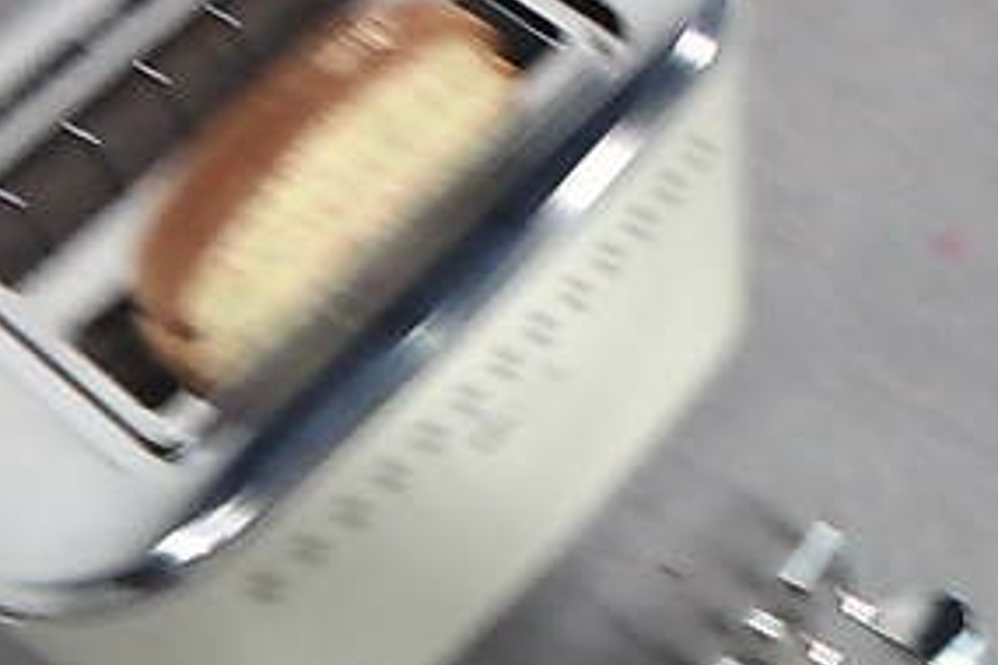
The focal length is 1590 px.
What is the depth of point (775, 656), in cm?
51.4
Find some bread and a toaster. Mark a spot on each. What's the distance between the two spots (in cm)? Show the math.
Bread: at (365, 127), depth ≈ 36.7 cm
Toaster: at (295, 533), depth ≈ 37.4 cm
Difference in the image plane ≈ 9.6 cm
Depth difference = 37.4 - 36.7 = 0.7 cm
Distance = sqrt(difference in the image plane^2 + depth difference^2) = sqrt(9.6^2 + 0.7^2) = 9.6 cm
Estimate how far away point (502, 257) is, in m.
0.381
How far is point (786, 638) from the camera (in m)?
0.517
